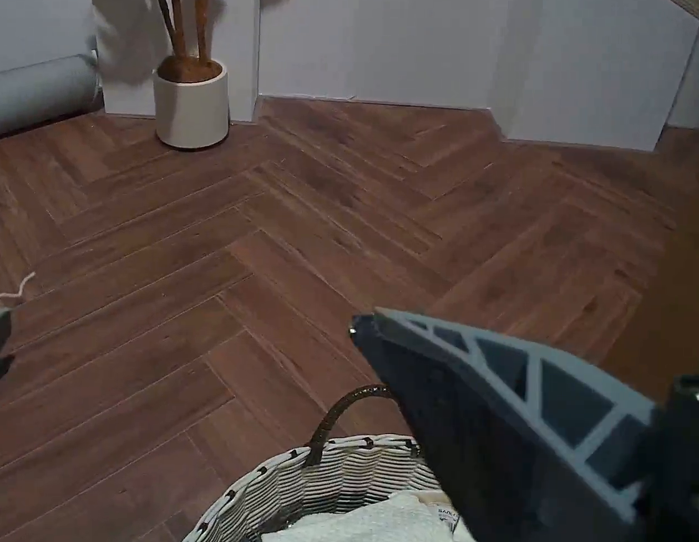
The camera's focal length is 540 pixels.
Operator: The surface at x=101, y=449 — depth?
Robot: ~84.0 centimetres
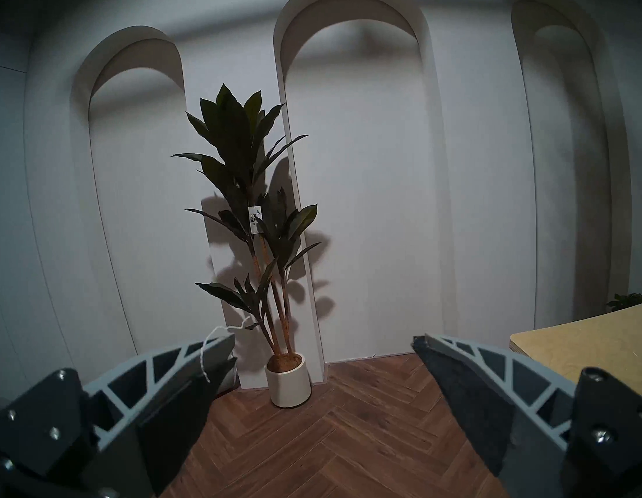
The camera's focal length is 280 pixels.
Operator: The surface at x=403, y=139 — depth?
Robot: ~155.8 centimetres
